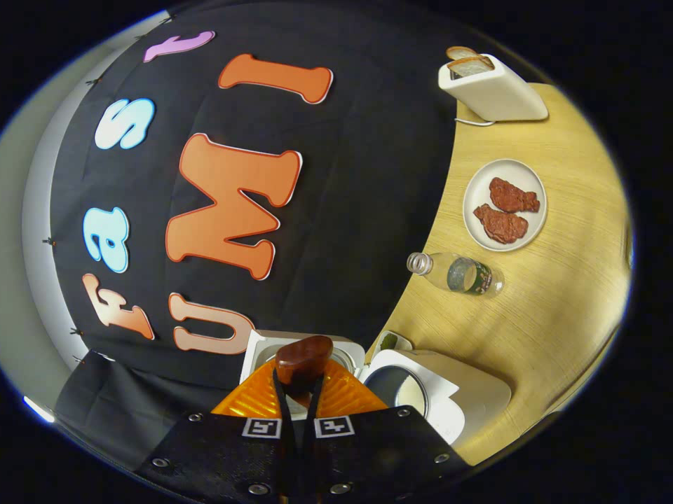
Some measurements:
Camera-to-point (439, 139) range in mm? 564
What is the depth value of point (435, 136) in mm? 559
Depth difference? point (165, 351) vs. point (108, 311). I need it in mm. 132
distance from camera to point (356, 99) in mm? 475
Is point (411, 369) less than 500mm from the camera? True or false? true
